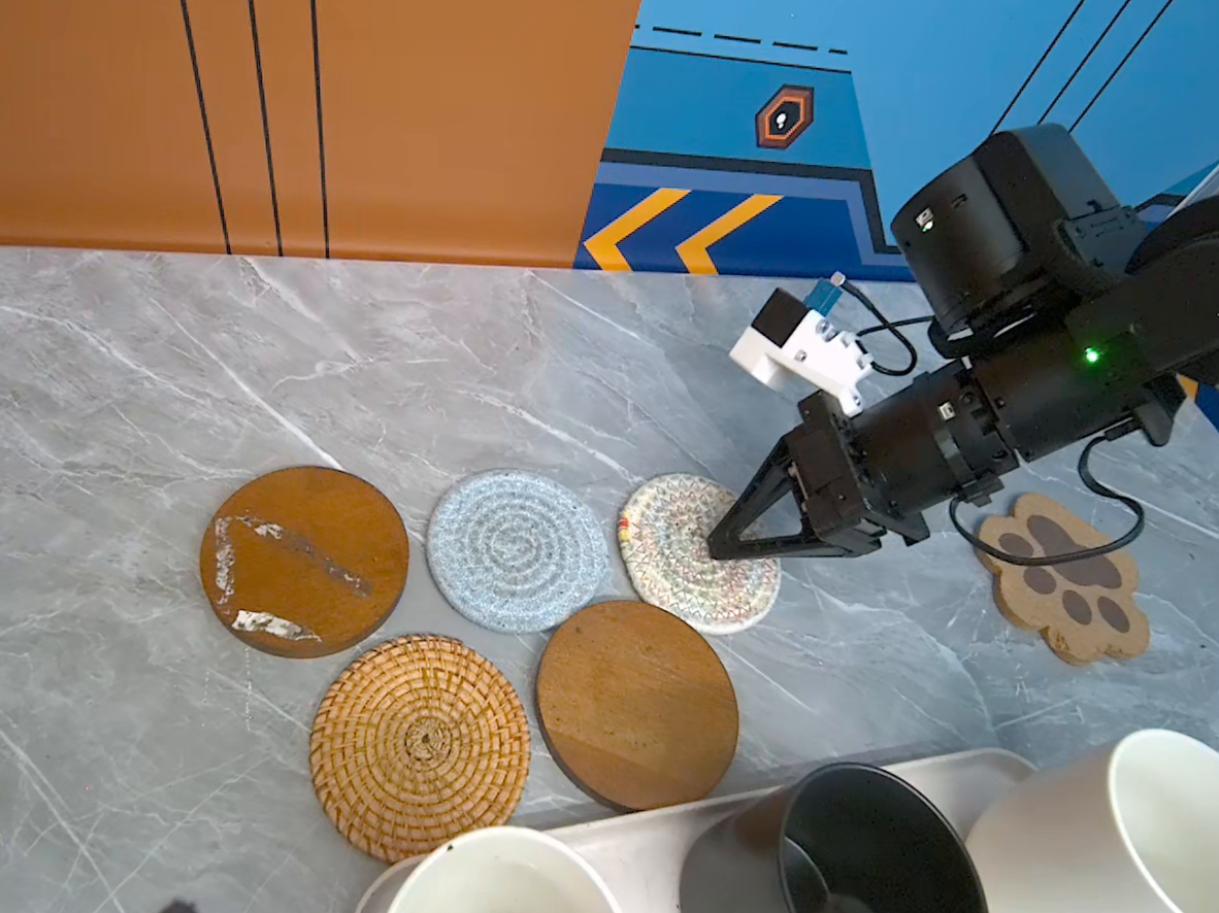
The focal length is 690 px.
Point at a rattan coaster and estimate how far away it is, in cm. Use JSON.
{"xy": [424, 732], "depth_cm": 34.6}
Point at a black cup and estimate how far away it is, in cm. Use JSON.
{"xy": [850, 835], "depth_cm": 30.6}
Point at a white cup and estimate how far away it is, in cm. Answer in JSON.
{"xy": [1173, 856], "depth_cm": 30.9}
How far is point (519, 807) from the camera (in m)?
0.341
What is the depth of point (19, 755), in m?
0.315
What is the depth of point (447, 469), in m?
0.438
